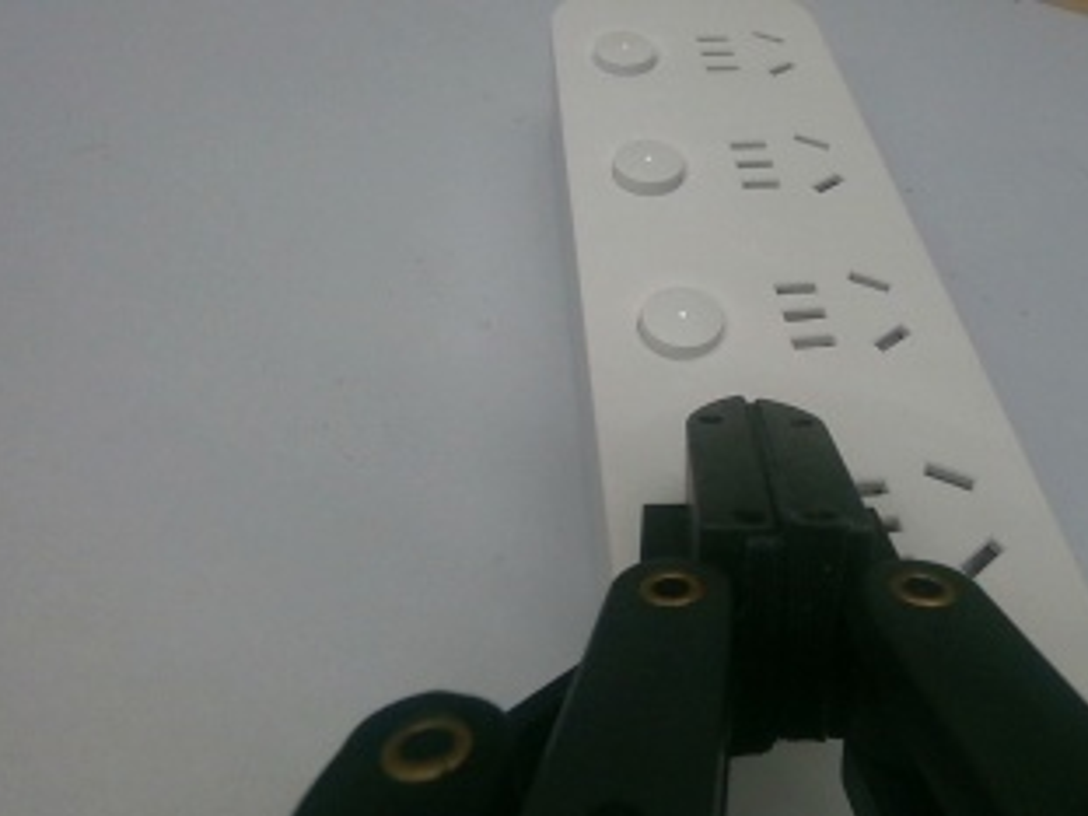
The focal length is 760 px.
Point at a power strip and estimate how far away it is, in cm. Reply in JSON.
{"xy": [760, 285], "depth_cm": 14.0}
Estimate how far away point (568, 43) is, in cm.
18.2
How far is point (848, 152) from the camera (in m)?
0.16
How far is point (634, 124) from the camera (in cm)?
16.5
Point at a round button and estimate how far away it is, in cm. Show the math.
Location: (683, 320)
Opposite edges: (638, 323), (722, 323)
Apparent size = 722 - 638 = 84 px
Actual size: about 1.4 cm
Distance from the camera = focal length * actual size / apparent size = 760 * 1.4 / 84 = 12.7 cm
